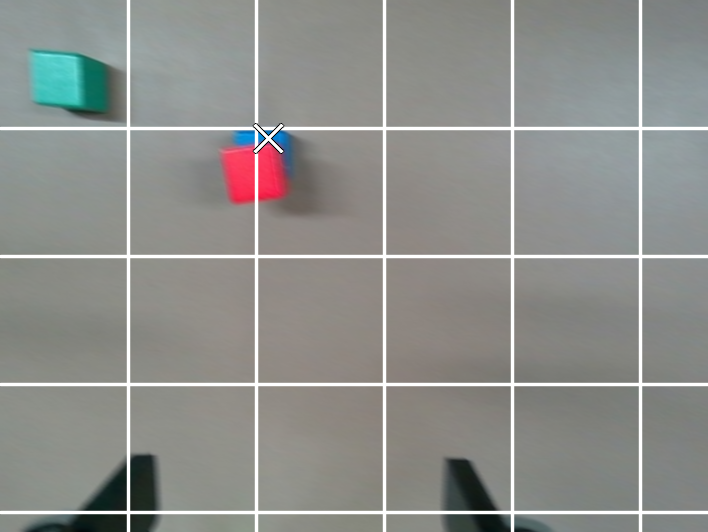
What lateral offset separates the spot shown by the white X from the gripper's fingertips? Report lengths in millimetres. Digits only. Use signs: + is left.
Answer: 55
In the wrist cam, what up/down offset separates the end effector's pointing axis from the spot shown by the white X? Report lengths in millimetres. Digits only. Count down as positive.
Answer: -172
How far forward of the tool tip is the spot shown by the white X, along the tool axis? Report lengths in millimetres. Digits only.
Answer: 345
